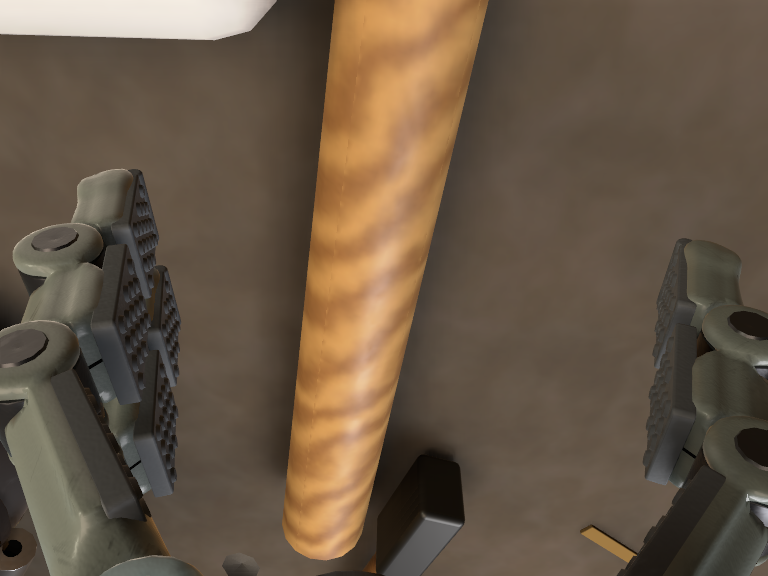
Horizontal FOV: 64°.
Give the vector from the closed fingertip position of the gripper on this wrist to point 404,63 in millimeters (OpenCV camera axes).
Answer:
(3, -91, 121)

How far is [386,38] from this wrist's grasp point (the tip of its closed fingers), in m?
0.15

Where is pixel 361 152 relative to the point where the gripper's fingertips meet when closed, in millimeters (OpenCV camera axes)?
(-17, -59, 148)

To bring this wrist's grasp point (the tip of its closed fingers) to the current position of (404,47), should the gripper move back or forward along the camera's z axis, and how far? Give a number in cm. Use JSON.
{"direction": "forward", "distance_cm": 11.7}

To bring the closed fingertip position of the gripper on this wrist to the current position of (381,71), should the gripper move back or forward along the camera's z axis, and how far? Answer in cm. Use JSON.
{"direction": "forward", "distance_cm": 12.4}

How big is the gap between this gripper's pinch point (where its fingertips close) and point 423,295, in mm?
283

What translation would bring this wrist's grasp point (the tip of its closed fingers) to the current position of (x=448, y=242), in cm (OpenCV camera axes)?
(3.7, -2.4, 25.6)

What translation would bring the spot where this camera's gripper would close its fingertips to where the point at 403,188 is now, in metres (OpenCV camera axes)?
(0.004, -0.043, 0.158)

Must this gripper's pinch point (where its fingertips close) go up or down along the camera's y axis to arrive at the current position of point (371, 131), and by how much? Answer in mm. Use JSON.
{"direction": "up", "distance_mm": 67}

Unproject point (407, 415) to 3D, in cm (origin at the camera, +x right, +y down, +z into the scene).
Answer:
(1.9, 10.4, 50.1)

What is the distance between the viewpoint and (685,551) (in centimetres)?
7.7

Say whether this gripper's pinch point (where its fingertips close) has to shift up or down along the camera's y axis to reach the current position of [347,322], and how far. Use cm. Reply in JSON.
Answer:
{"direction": "down", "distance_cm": 2.6}

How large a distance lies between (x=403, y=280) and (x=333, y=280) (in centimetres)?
3.9

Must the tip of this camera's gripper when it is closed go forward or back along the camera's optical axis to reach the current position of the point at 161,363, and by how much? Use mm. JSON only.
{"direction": "back", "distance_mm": 20}

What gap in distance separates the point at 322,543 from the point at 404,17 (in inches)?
15.64

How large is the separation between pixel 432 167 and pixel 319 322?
119 mm

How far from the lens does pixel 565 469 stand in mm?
541

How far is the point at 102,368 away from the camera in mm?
100

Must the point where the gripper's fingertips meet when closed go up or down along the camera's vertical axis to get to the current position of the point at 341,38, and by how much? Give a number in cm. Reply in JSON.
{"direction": "up", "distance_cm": 10.6}

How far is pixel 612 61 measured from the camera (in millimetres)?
333
